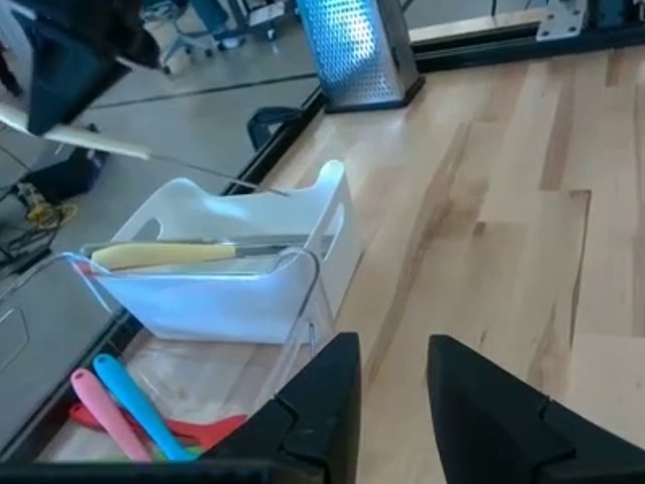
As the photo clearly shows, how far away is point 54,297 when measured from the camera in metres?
0.42

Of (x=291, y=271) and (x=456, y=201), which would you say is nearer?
(x=291, y=271)

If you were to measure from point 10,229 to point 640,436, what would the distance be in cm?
343.3

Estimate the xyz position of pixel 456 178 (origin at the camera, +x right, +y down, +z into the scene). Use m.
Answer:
(0.130, -0.061, 0.503)

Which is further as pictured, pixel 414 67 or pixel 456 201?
pixel 414 67

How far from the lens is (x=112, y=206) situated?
9.485 ft

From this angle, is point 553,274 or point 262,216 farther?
point 262,216

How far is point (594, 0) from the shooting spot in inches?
23.47

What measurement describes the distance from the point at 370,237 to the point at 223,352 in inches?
6.45

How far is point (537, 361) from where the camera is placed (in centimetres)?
31.8

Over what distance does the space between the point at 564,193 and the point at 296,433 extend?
0.43 metres

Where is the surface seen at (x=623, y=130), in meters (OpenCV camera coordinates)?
(0.279, -0.103, 0.474)

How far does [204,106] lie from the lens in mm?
3643

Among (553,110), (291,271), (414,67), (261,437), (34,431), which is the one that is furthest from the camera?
(414,67)

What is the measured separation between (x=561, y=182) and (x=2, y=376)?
0.47 meters

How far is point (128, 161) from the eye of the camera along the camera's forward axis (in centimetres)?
331.5

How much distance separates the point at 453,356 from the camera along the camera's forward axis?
9.1cm

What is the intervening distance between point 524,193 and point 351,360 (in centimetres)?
40.4

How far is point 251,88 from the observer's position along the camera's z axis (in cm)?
359.7

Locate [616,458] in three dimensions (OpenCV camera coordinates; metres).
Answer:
(0.034, 0.025, 0.057)

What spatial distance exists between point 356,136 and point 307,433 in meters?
0.60

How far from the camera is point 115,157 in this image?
3428 millimetres

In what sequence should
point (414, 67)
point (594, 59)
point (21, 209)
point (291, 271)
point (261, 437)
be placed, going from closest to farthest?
point (261, 437) → point (291, 271) → point (594, 59) → point (414, 67) → point (21, 209)
